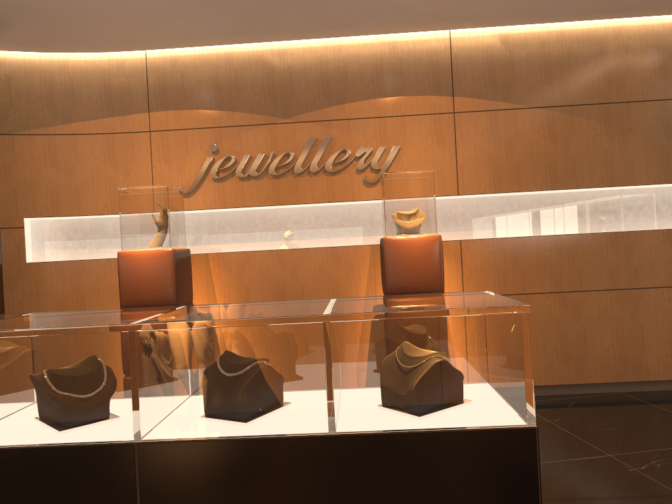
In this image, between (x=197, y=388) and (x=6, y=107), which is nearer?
(x=197, y=388)

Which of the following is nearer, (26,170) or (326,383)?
(326,383)

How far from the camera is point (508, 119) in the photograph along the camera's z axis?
17.2 ft

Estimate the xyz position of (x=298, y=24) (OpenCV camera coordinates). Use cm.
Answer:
(-31, -189, 485)

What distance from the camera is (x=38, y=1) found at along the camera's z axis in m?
4.17

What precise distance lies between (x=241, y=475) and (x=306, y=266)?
354cm

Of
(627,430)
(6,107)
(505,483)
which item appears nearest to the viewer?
(505,483)

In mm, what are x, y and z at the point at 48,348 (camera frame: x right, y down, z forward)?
(-911, 305, 1847)

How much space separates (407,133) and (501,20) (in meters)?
1.22

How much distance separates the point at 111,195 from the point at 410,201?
2.78m

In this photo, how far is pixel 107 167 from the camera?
5.35 m

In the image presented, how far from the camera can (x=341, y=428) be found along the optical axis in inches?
71.3

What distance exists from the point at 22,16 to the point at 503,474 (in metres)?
4.62

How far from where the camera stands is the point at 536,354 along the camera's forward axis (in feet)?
17.2

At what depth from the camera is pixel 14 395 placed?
6.08 feet

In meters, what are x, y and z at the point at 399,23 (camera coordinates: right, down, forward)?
(0.54, -1.94, 4.94)

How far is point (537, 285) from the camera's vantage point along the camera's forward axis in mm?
5229

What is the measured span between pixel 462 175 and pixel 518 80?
982mm

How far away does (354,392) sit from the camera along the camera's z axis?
1809 mm

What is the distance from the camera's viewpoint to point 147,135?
536 centimetres

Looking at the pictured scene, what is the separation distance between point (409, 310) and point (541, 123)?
4.01 meters

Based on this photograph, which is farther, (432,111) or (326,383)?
(432,111)

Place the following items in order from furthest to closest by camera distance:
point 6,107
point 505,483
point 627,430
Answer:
point 6,107 > point 627,430 > point 505,483
